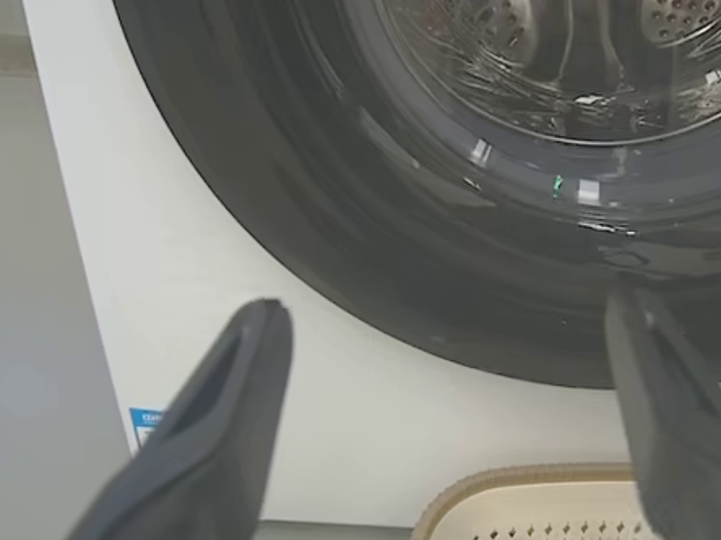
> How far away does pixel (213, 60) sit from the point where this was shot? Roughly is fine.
Pixel (213, 60) sits about 37 cm away.
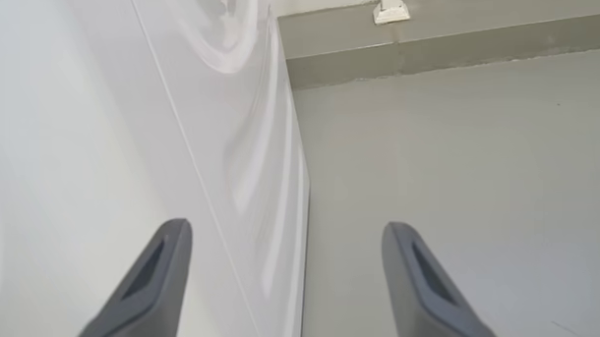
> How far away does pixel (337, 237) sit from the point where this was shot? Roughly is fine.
Pixel (337, 237) sits about 66 cm away.
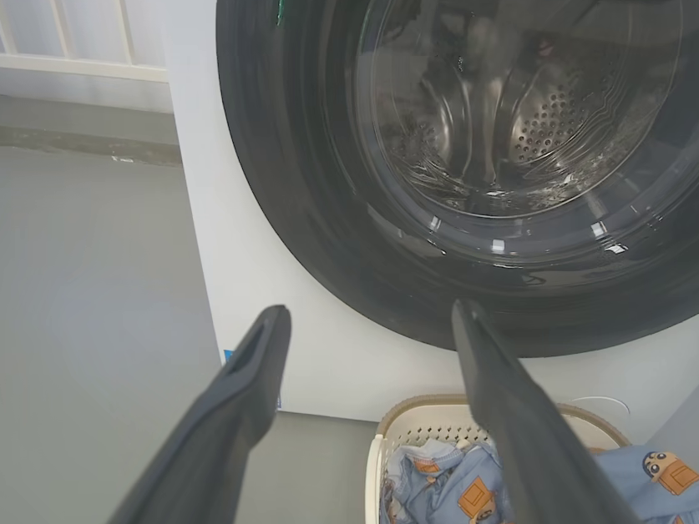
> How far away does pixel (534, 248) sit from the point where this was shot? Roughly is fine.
Pixel (534, 248) sits about 39 cm away.
